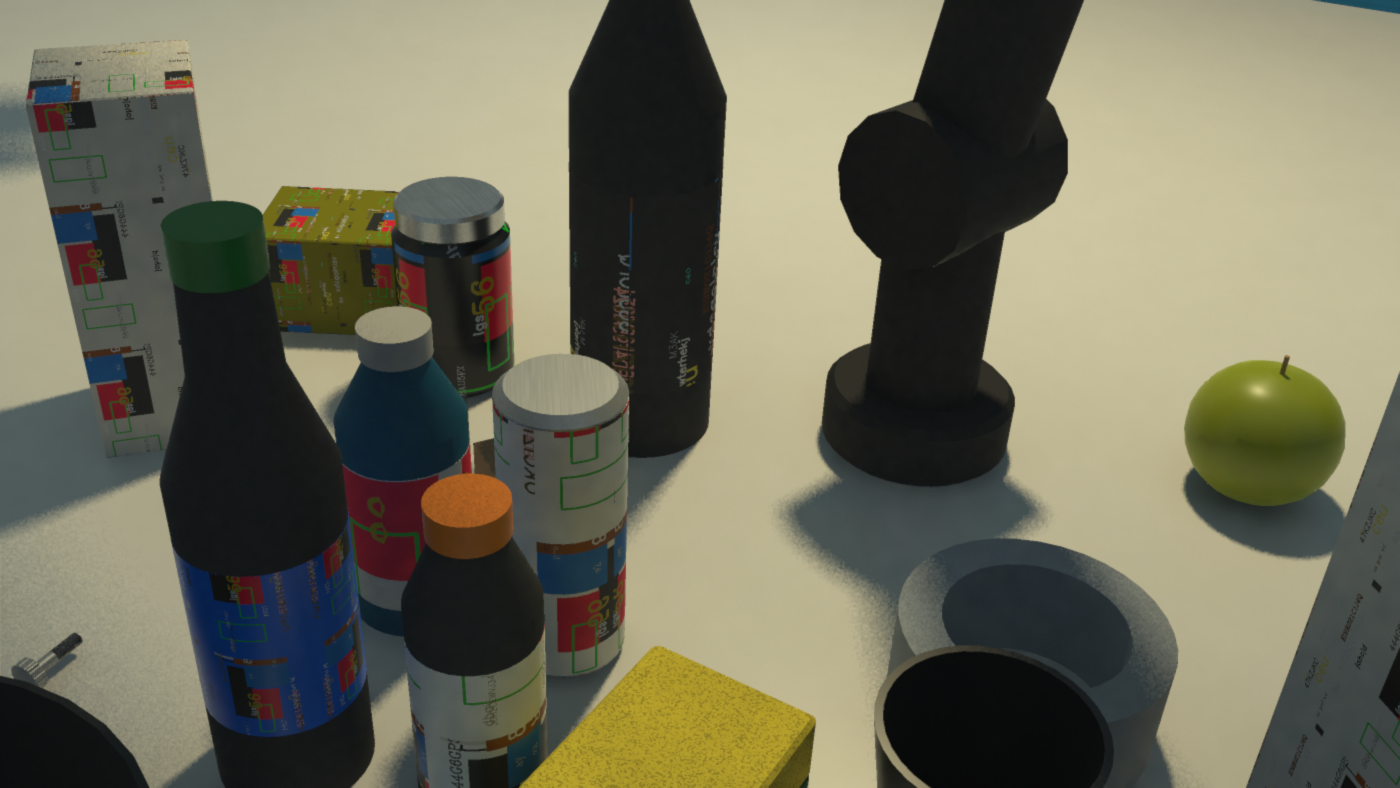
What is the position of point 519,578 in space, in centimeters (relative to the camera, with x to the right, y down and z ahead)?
(-6.2, 6.3, 47.0)

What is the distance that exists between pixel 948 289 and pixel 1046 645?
0.583 feet

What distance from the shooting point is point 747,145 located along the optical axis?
1098mm

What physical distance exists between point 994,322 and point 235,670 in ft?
1.77

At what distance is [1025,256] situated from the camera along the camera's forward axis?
950mm

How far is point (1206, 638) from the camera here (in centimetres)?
62.5

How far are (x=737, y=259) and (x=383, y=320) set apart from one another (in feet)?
1.34

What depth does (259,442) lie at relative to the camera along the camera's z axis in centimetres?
44.3

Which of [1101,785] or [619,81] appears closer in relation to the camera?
[1101,785]

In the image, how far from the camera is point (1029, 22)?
0.59m

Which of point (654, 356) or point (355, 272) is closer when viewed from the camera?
point (654, 356)

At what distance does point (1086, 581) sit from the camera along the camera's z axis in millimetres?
581

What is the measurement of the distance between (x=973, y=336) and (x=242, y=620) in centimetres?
38.5

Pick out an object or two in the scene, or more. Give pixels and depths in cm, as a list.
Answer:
- box (113, 213): 64.1 cm
- bottle (395, 453): 55.2 cm

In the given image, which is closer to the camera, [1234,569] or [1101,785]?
[1101,785]

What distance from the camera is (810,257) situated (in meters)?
0.93

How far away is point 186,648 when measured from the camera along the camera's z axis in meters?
0.59

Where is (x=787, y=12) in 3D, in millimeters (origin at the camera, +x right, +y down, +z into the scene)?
(89, -389, 1402)
